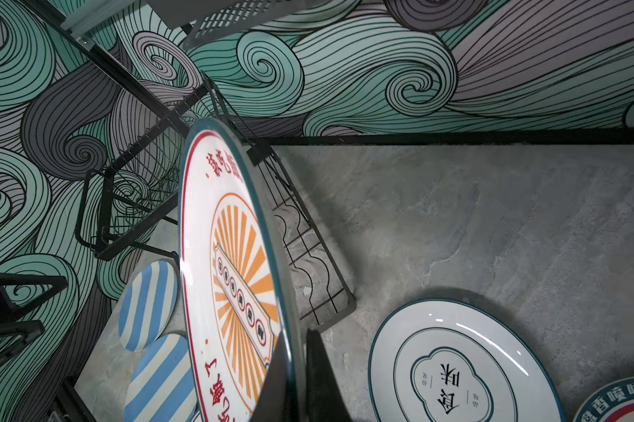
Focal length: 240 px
The gripper-frame move from the fingertips to the plate located at x=452, y=370 is 8.2 inches right, 9.5 inches down and 5.4 inches forward.
